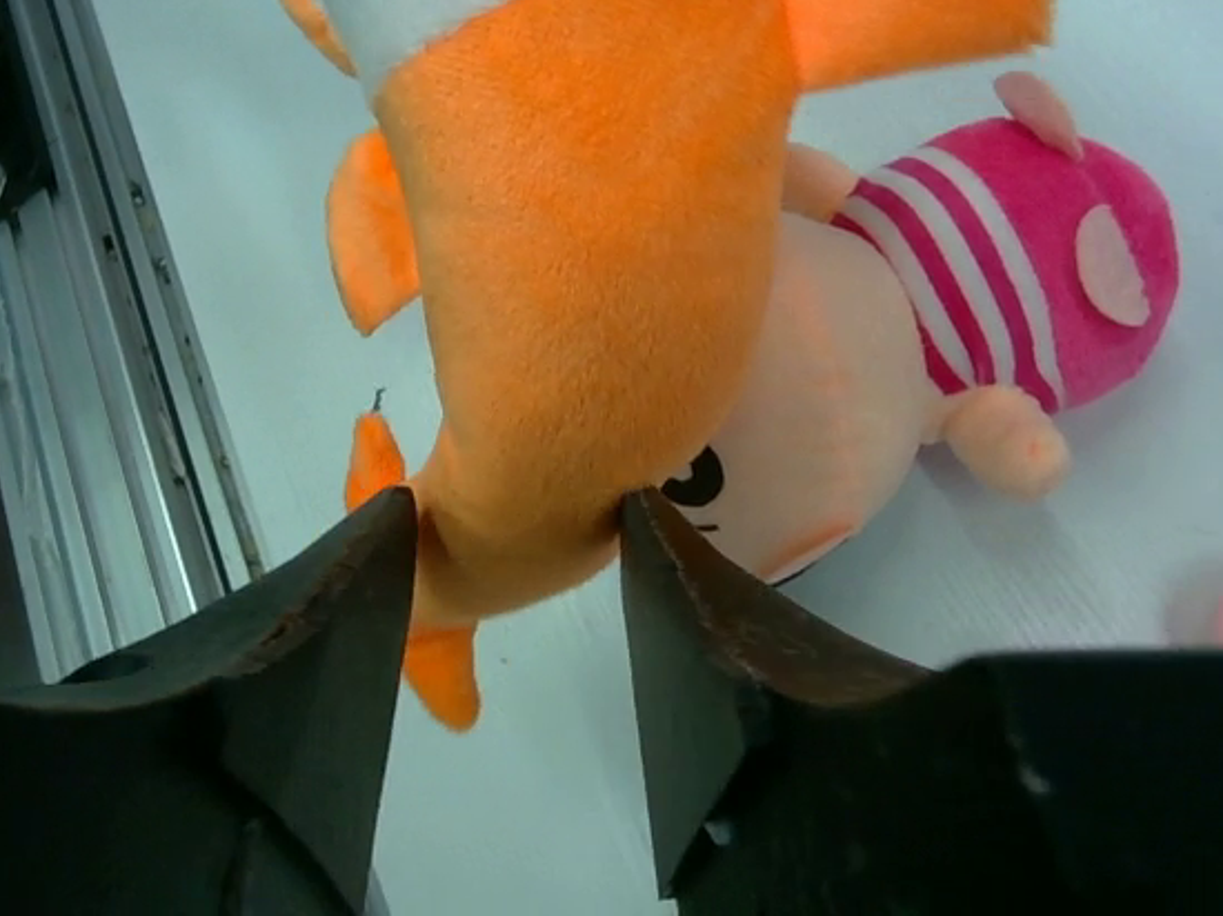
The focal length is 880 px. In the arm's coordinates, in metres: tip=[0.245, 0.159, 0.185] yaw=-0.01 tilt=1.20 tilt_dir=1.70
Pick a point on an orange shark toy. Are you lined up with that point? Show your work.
Orange shark toy: pixel (583, 36)
Going straight down, the gripper lands at: (516, 502)
Gap right in the image ≈ 0.026 m
Gap up in the image ≈ 0.058 m
Image right, in the arm's axes = (cos(yaw), sin(yaw)) = (cos(-0.01), sin(-0.01)) = (1.000, -0.010)
Image up, in the arm's axes = (-sin(yaw), cos(yaw)) = (0.010, 1.000)
Move = gap right · image right + gap up · image up = 0.026 · (1.000, -0.010) + 0.058 · (0.010, 1.000) = (0.027, 0.058) m
Goal = tip + move = (0.245, 0.159) + (0.027, 0.058) = (0.272, 0.217) m
Distance to move = √(0.027² + 0.058²) = 0.064 m
Lined up (within 0.02 m)? 0.064 ≥ 0.02, so no
